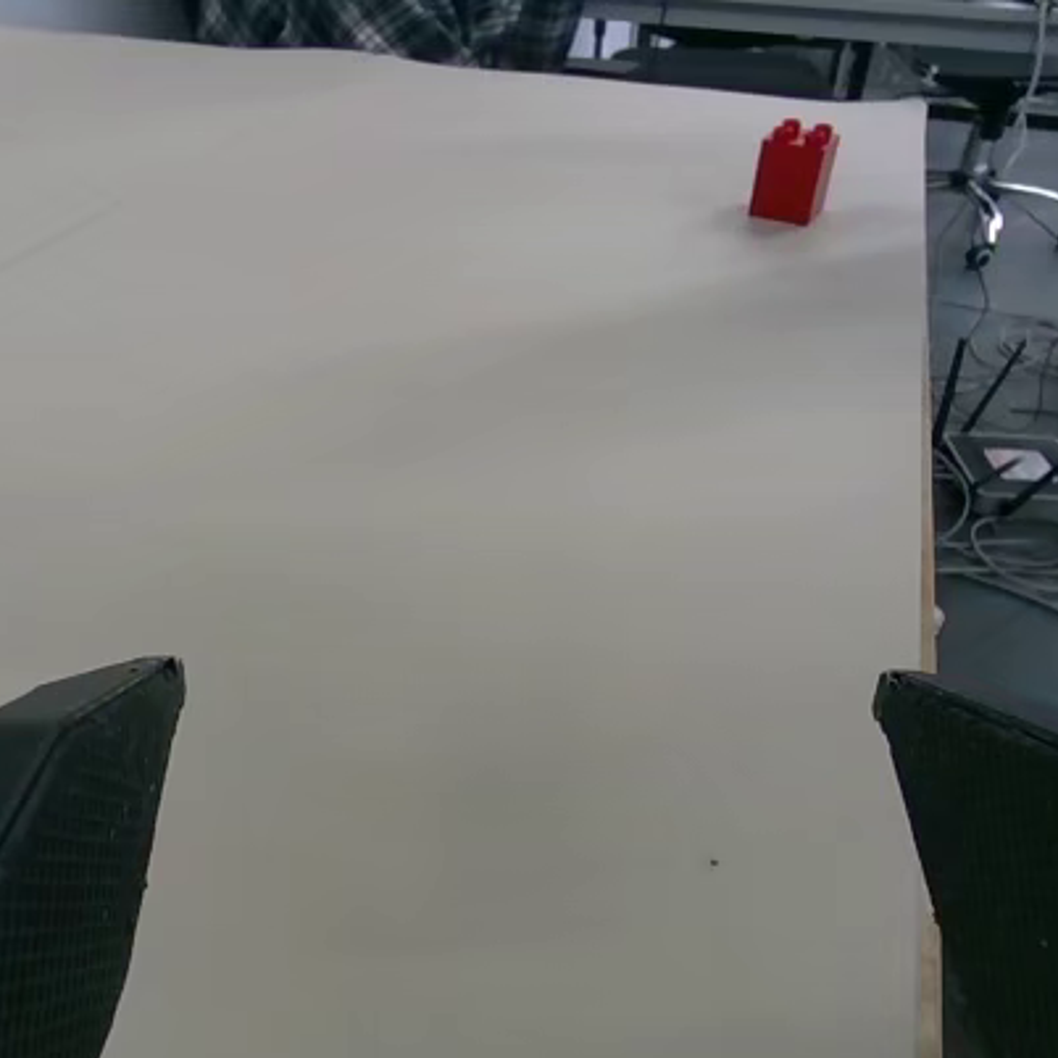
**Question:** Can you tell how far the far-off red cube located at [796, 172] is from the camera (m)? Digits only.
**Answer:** 0.511

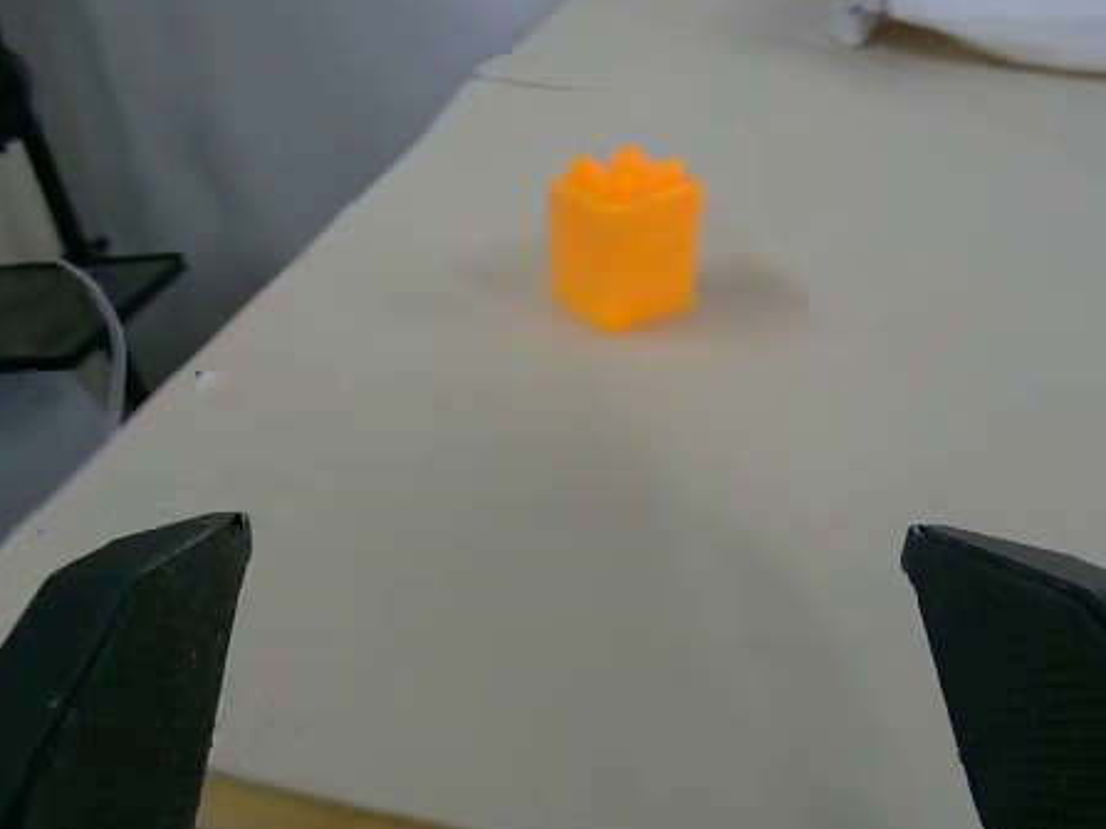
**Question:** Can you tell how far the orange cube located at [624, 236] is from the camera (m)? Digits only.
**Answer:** 0.289

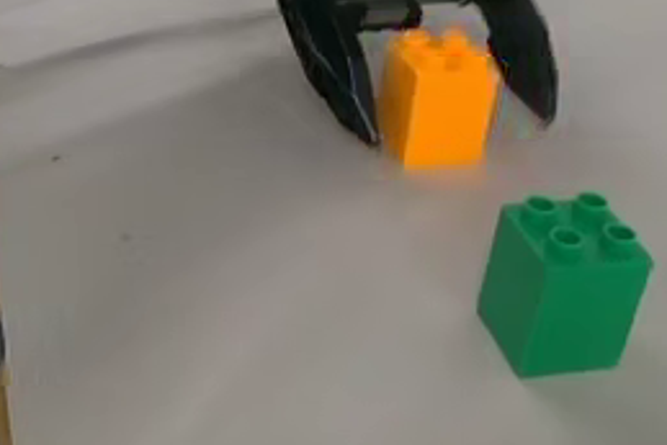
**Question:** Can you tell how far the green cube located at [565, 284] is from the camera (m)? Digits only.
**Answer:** 0.263

